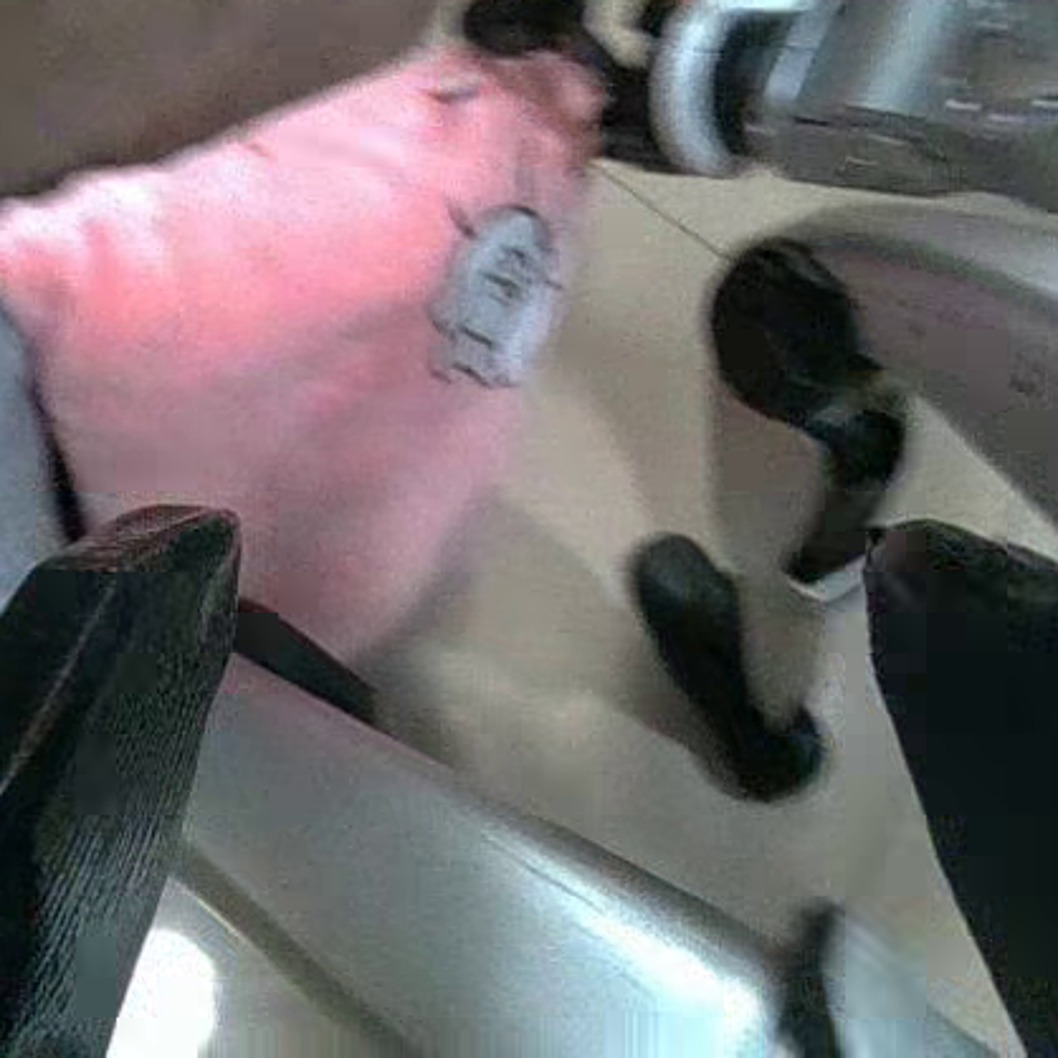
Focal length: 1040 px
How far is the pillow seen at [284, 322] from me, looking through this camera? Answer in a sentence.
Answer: From the viewpoint of this photo, the pillow seen at [284, 322] is 363 mm away.
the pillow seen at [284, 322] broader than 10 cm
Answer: yes
